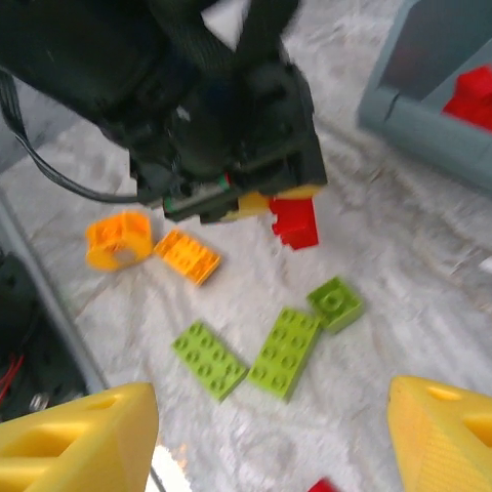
[request] If a card slides sideways across the lens and the small green brick at (216, 368) is still visible after the red lego at (296, 230) is hidden, which side did the card come from, right or left? Answer in JSON.
[reply] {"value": "right"}
[request] Pulling a string tight with the orange lego at (181, 251) as the anchor and the red lego at (296, 230) as the far end, which way does it stretch in the image, left or right? Answer in JSON.
[reply] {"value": "right"}
